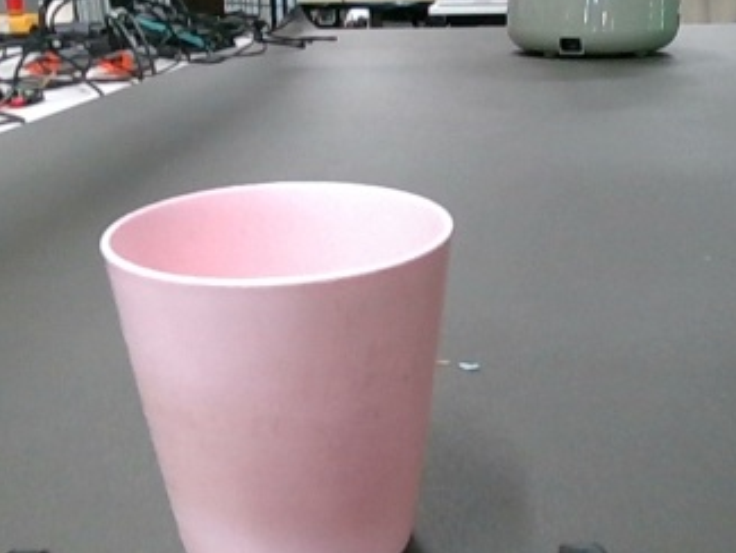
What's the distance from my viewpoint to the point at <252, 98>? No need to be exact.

94 cm.

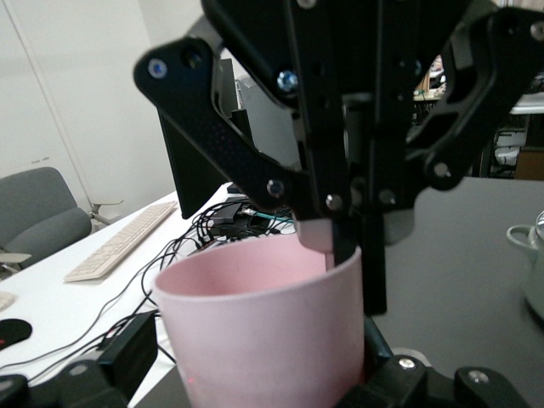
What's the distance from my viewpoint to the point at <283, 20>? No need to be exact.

10 cm.

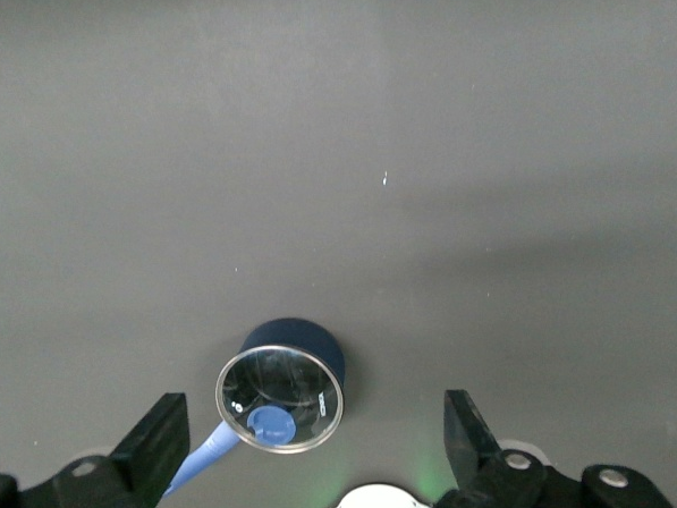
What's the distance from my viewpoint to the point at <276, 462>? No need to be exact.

73 cm.

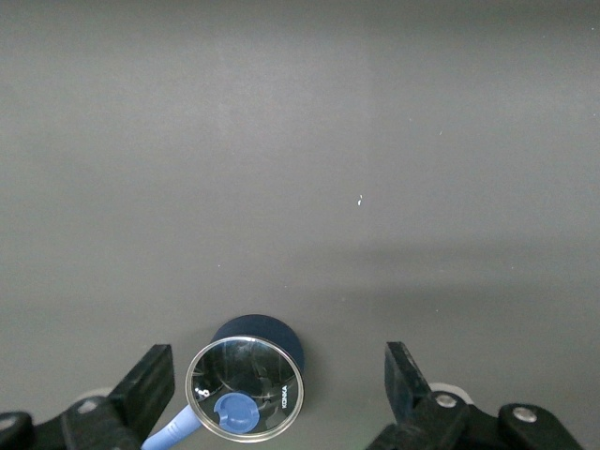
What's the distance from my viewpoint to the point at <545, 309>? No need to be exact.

56 cm.

